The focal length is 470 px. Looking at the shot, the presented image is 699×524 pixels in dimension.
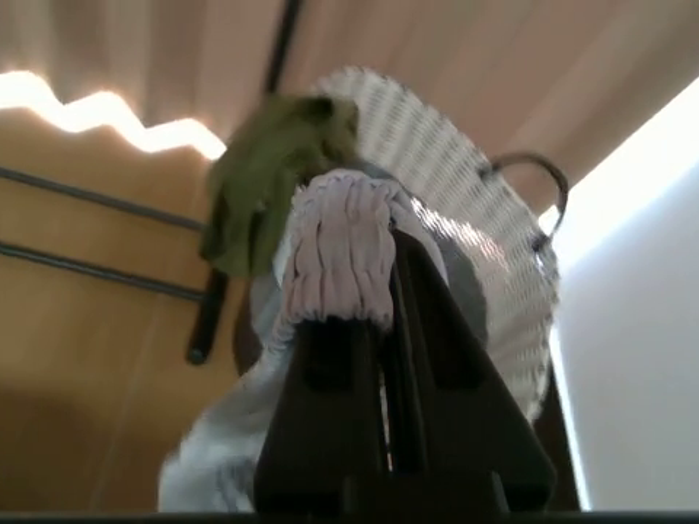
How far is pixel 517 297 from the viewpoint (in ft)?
2.020

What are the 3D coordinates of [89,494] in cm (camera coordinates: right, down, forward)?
(-36.2, 32.4, 64.8)

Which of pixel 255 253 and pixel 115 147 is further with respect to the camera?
pixel 115 147

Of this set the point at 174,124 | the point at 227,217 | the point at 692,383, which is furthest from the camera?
the point at 174,124

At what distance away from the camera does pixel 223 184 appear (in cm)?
47.9

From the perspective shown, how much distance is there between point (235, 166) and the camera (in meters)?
0.474

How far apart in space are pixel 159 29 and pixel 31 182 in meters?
0.361

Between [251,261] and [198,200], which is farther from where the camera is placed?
[198,200]

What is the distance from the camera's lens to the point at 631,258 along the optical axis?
89.1cm

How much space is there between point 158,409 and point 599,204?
91.7cm

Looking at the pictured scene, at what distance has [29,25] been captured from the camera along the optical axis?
2.767 feet

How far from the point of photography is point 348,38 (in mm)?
892

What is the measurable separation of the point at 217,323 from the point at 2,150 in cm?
49.7

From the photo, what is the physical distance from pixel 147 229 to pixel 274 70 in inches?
15.63

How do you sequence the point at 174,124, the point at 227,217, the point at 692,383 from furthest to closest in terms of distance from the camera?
the point at 174,124
the point at 692,383
the point at 227,217

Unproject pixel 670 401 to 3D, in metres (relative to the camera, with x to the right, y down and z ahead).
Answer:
(0.514, 0.223, 0.764)

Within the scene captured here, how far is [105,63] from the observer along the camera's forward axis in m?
0.915

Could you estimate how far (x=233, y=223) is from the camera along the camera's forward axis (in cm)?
48.6

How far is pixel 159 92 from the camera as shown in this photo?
3.194 feet

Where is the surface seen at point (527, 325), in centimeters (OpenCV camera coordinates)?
(21.7, 7.7, 58.1)

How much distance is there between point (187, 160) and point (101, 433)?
0.526 m

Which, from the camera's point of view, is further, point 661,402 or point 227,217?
point 661,402

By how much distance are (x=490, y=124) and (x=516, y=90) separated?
87 mm
